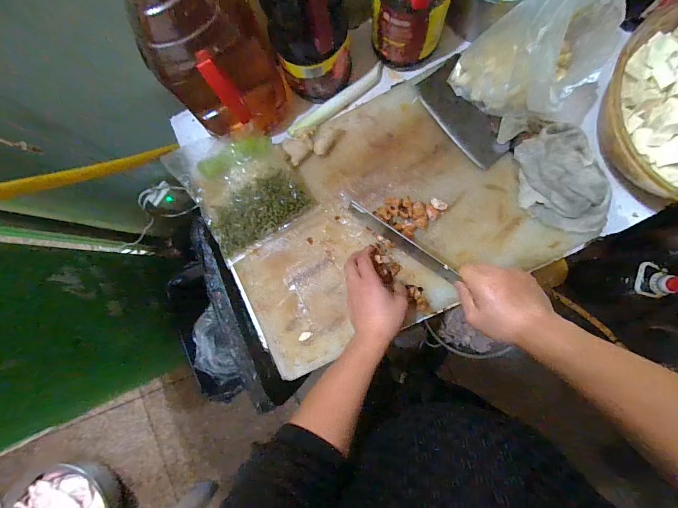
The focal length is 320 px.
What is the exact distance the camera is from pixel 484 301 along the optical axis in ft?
1.200

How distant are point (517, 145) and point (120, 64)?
693mm

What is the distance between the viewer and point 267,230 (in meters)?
0.518

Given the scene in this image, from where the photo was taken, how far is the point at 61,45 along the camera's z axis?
492mm

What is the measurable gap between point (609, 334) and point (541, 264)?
27.45 inches

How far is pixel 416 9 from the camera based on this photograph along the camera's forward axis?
0.427 m

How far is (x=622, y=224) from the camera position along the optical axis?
0.511 metres

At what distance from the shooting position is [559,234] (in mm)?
491

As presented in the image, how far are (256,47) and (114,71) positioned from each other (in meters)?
0.326

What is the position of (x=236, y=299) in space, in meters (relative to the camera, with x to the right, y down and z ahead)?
(-0.176, 0.078, 0.549)

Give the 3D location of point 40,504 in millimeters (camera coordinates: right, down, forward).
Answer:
(-1139, 957, 1224)

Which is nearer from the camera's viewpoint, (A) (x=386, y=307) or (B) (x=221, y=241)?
(A) (x=386, y=307)

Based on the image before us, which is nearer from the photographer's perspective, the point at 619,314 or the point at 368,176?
the point at 368,176

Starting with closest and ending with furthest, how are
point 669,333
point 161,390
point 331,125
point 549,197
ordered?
point 549,197, point 331,125, point 669,333, point 161,390

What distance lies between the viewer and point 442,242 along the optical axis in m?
0.519

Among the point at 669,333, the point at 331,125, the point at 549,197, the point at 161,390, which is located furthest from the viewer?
the point at 161,390

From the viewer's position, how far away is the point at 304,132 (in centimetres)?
53.0

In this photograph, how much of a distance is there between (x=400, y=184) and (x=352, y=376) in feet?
1.024

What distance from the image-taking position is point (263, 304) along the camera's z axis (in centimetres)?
52.7

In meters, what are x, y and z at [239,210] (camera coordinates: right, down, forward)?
(-0.153, -0.067, 0.496)

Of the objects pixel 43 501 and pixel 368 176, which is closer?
pixel 368 176

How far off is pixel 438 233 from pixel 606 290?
46.15 inches

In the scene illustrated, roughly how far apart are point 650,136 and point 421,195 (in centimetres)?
31.0
